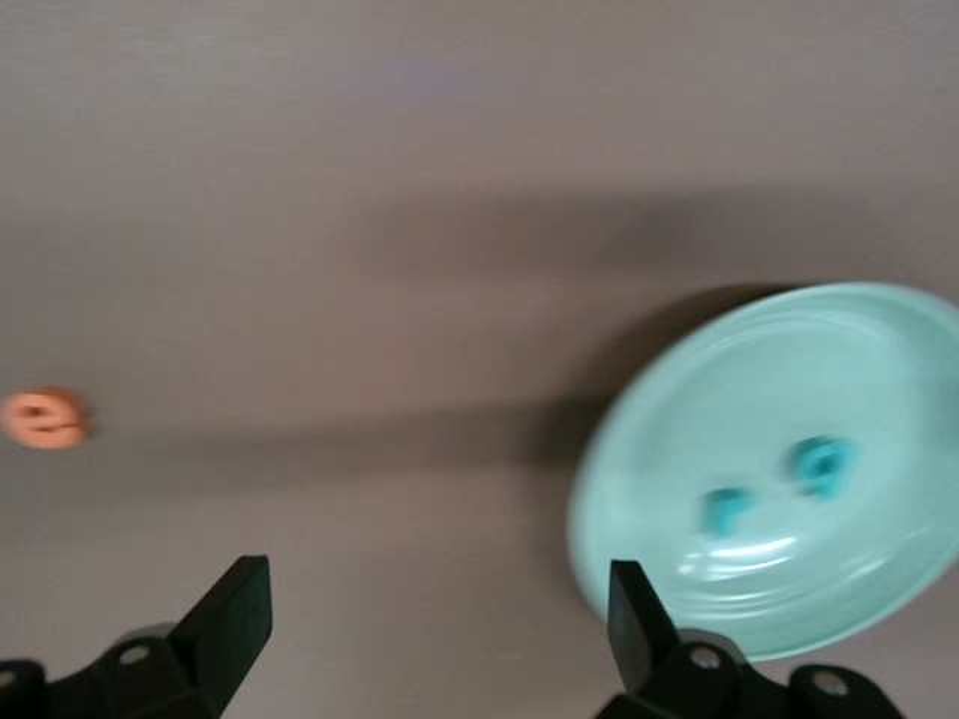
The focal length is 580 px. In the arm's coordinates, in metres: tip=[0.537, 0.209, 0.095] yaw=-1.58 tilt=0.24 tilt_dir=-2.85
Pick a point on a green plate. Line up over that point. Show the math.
Green plate: pixel (886, 388)
Where the gripper would land: (439, 418)
Error right in the picture ~ 0.206 m
Error up in the picture ~ 0.007 m
Picture right, in the arm's axes = (cos(yaw), sin(yaw)) = (cos(-1.58), sin(-1.58)) = (-0.009, -1.000)
Picture up, in the arm's axes = (-sin(yaw), cos(yaw)) = (1.000, -0.009)
Move = error right * picture right + error up * picture up = 0.206 * (-0.009, -1.000) + 0.007 * (1.000, -0.009) = (0.005, -0.206) m
Goal = tip + move = (0.537, 0.209) + (0.005, -0.206) = (0.542, 0.003) m
Distance to move = sqrt(0.005**2 + (-0.206)**2) = 0.206 m
Lined up already (within 0.02 m)? 0.206 >= 0.02, so no
